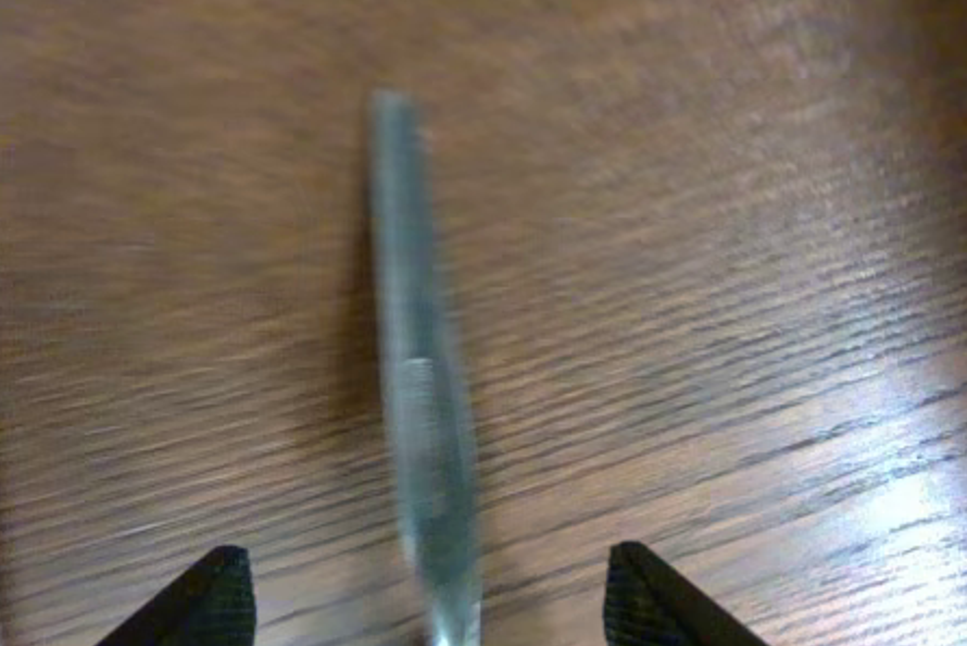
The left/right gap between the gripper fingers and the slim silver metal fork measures 0.2 cm left.
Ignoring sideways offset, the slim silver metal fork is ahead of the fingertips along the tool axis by 2.8 cm.
